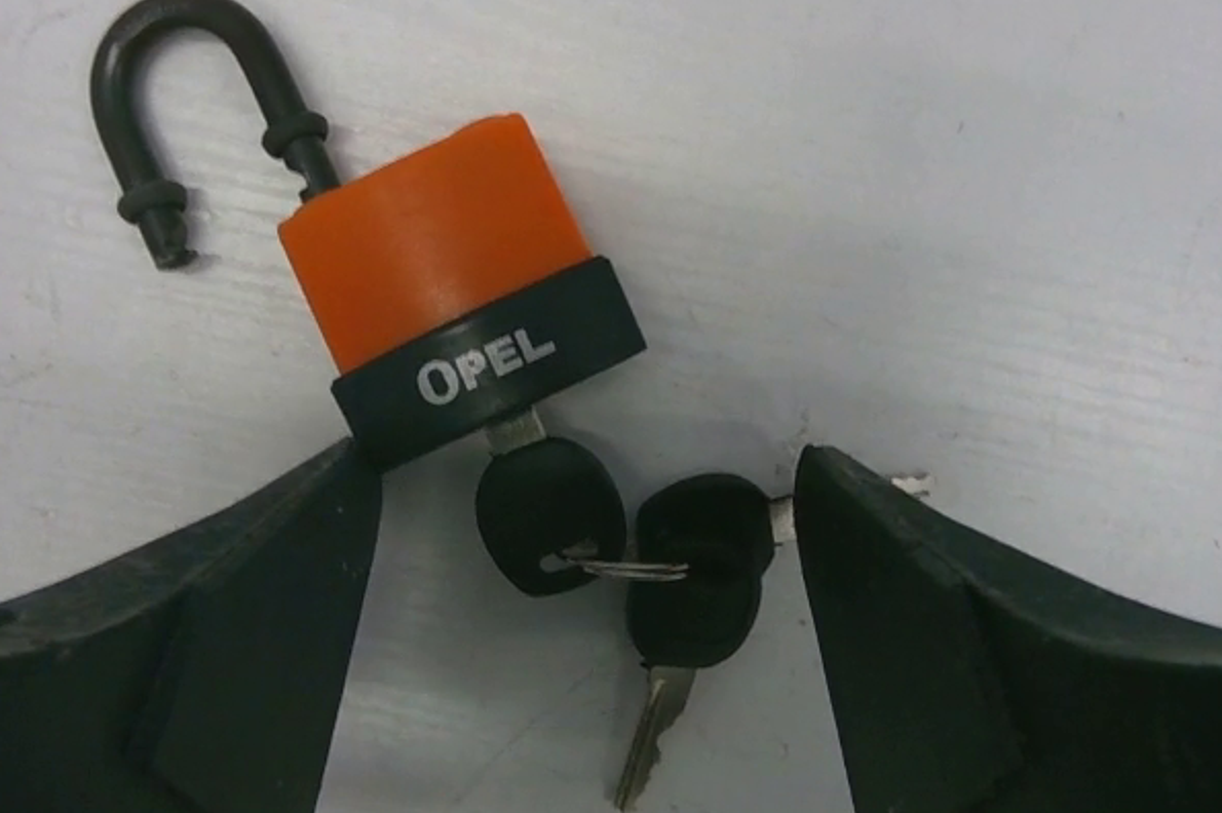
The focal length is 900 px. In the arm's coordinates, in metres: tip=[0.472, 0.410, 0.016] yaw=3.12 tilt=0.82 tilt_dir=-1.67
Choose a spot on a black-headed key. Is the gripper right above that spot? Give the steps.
Black-headed key: pixel (553, 518)
Going straight down, the gripper lands at: (585, 456)
Offset right in the image ≈ -0.006 m
Offset up in the image ≈ -0.007 m
Image right, in the arm's axes = (cos(yaw), sin(yaw)) = (cos(3.12), sin(3.12)) = (-1.000, 0.022)
Image up, in the arm's axes = (-sin(yaw), cos(yaw)) = (-0.022, -1.000)
Move = offset right × image right + offset up × image up = -0.006 × (-1.000, 0.022) + (-0.007) × (-0.022, -1.000) = (0.006, 0.007) m
New position = tip + move = (0.472, 0.410) + (0.006, 0.007) = (0.478, 0.417) m
Length of the move = √(0.006² + 0.007²) = 0.009 m
Lined up (within 0.02 m)? 0.009 < 0.02, so yes
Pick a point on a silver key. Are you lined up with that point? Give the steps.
Silver key: pixel (666, 678)
Going straight down, the gripper lands at: (585, 456)
Offset right in the image ≈ 0.014 m
Offset up in the image ≈ -0.040 m
Image right, in the arm's axes = (cos(yaw), sin(yaw)) = (cos(3.12), sin(3.12)) = (-1.000, 0.022)
Image up, in the arm's axes = (-sin(yaw), cos(yaw)) = (-0.022, -1.000)
Move = offset right × image right + offset up × image up = 0.014 × (-1.000, 0.022) + (-0.040) × (-0.022, -1.000) = (-0.013, 0.040) m
New position = tip + move = (0.472, 0.410) + (-0.013, 0.040) = (0.459, 0.450) m
Length of the move = √((-0.013)² + 0.040²) = 0.042 m
Lined up (within 0.02 m)? 0.042 ≥ 0.02, so no
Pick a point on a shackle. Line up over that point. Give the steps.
Shackle: pixel (171, 11)
Going straight down, the gripper lands at: (585, 456)
Offset right in the image ≈ -0.064 m
Offset up in the image ≈ 0.071 m
Image right, in the arm's axes = (cos(yaw), sin(yaw)) = (cos(3.12), sin(3.12)) = (-1.000, 0.022)
Image up, in the arm's axes = (-sin(yaw), cos(yaw)) = (-0.022, -1.000)
Move = offset right × image right + offset up × image up = -0.064 × (-1.000, 0.022) + 0.071 × (-0.022, -1.000) = (0.062, -0.072) m
New position = tip + move = (0.472, 0.410) + (0.062, -0.072) = (0.534, 0.338) m
Length of the move = √(0.062² + (-0.072)²) = 0.095 m
Lined up already (within 0.02 m)? 0.095 ≥ 0.02, so no
